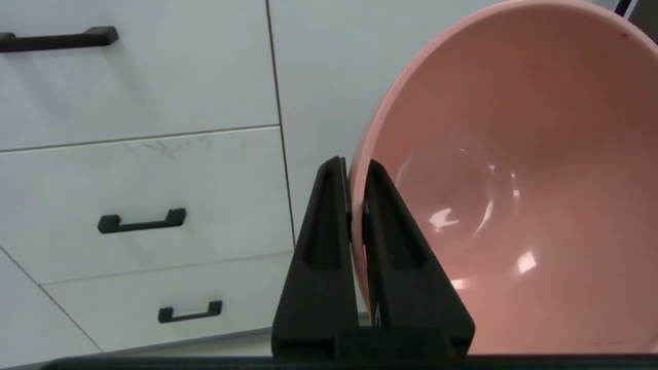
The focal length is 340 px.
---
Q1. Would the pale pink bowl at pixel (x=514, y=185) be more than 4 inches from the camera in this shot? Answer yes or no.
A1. yes

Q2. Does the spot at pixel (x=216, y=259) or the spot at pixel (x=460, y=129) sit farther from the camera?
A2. the spot at pixel (x=216, y=259)

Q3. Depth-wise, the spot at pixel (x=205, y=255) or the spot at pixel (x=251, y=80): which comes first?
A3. the spot at pixel (x=251, y=80)

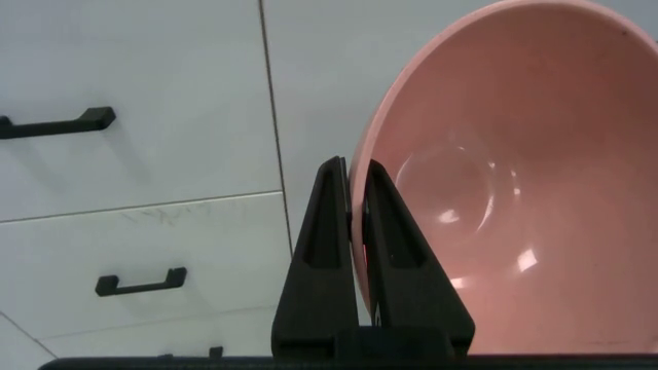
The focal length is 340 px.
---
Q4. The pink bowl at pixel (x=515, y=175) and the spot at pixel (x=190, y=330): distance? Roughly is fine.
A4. approx. 20 inches

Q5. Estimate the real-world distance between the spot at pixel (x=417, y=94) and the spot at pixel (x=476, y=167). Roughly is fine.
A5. approx. 2 inches

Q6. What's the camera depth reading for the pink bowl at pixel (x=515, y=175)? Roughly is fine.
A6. approx. 7 inches

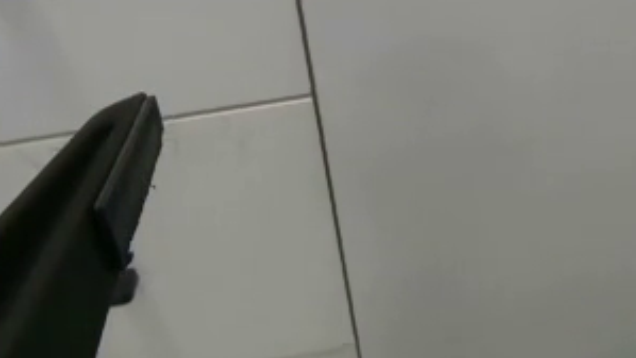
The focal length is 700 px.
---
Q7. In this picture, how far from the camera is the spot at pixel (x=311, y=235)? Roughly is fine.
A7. approx. 18 inches

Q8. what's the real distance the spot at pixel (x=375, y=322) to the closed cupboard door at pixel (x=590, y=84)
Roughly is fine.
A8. approx. 9 inches

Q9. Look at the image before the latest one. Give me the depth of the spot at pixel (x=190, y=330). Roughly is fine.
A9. approx. 20 inches

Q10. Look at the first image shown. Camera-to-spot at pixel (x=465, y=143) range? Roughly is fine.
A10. approx. 6 inches

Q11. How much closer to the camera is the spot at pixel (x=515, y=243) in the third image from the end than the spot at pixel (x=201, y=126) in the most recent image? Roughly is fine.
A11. 10 inches

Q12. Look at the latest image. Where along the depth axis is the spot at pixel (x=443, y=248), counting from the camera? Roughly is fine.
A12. approx. 19 inches

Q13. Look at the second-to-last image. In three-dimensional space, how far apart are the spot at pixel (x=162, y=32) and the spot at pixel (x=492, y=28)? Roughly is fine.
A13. approx. 10 inches

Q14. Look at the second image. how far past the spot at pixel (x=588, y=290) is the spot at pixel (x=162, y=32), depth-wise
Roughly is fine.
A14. approx. 4 inches

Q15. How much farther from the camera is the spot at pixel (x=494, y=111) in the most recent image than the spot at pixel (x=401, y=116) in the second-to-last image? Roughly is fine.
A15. 11 inches

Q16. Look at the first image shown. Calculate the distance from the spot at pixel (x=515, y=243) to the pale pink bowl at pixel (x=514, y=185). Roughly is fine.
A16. approx. 1 inch

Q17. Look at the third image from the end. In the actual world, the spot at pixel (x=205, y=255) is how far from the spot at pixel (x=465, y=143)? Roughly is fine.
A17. approx. 17 inches

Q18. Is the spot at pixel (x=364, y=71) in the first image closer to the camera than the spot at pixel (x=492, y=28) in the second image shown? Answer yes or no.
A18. no

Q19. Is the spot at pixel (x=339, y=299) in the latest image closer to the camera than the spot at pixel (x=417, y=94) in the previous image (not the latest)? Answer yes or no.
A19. no

